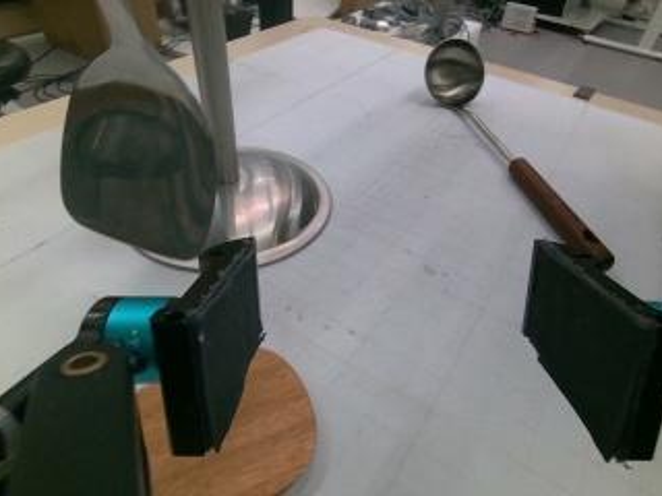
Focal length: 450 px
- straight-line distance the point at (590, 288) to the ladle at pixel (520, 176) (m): 0.312
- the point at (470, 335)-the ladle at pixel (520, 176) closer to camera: point at (470, 335)
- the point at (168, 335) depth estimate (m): 0.069
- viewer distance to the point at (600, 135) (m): 0.455
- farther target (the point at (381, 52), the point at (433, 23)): point at (433, 23)
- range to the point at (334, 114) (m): 0.447
